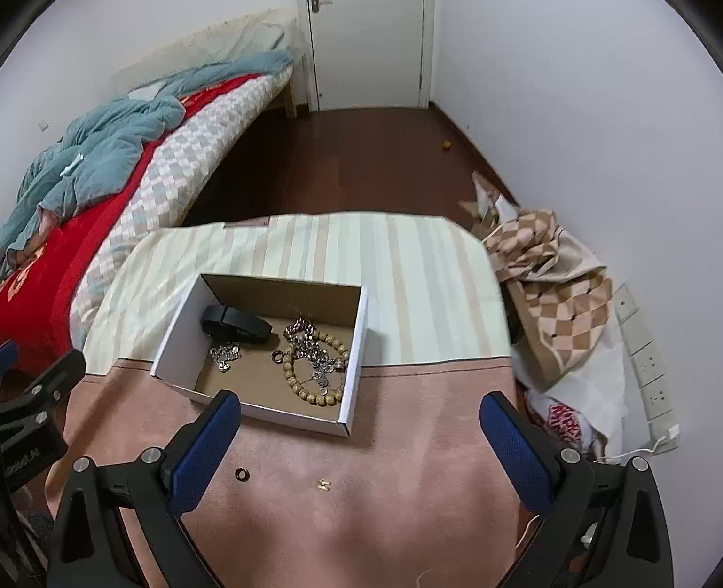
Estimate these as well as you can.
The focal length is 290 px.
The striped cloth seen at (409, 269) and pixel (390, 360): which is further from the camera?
I think the striped cloth seen at (409, 269).
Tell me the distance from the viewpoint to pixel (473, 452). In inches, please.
Around 8.8 in.
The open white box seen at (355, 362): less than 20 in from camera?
Yep
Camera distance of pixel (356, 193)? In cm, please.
Close to 120.7 cm.
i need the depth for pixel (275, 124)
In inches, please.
Roughly 70.4 in from the viewpoint.
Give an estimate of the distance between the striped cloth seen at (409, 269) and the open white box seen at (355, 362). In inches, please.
Around 6.9 in.
